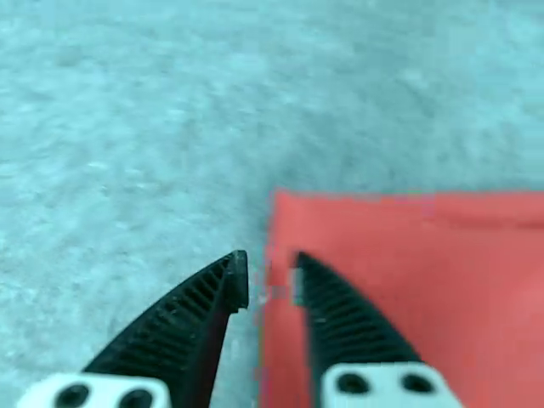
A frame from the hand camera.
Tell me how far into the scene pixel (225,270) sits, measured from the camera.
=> Approximately 11.6 cm.
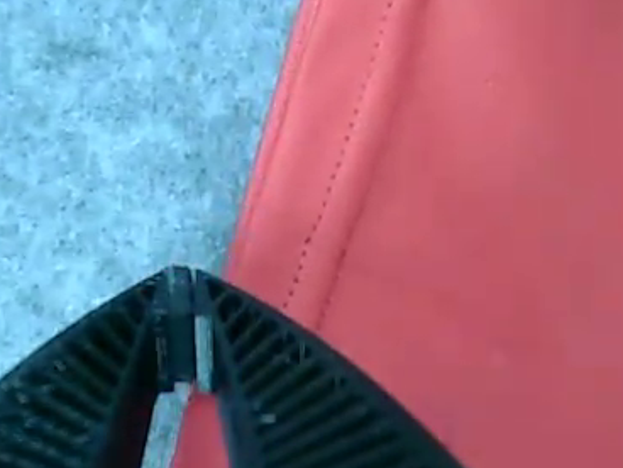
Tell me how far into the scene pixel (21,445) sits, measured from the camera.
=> Approximately 8.7 cm.
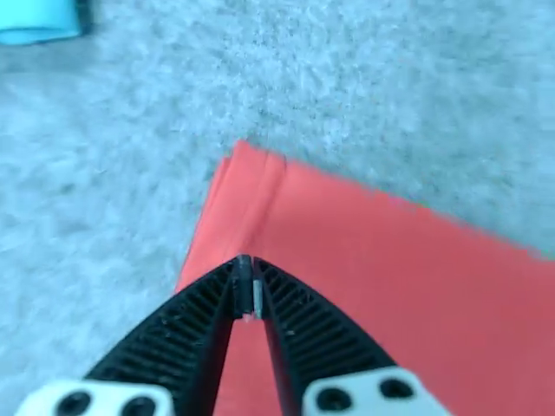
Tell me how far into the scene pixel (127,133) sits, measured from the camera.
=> Approximately 14.7 cm.
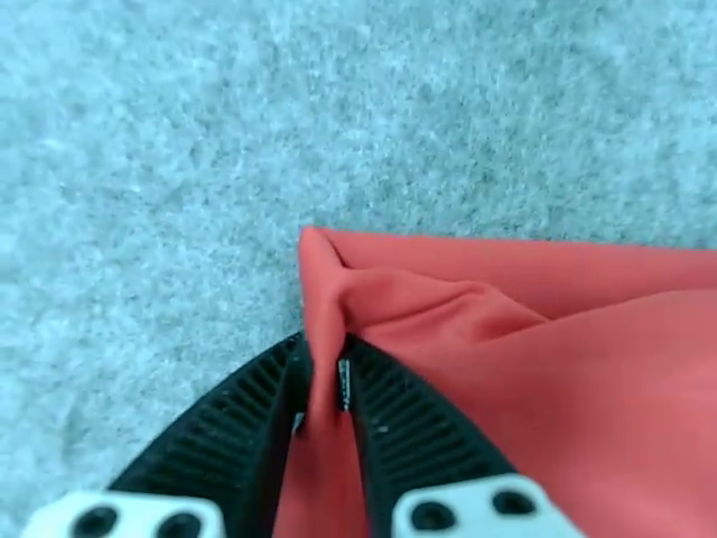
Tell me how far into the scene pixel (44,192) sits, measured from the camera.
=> Approximately 10.8 cm.
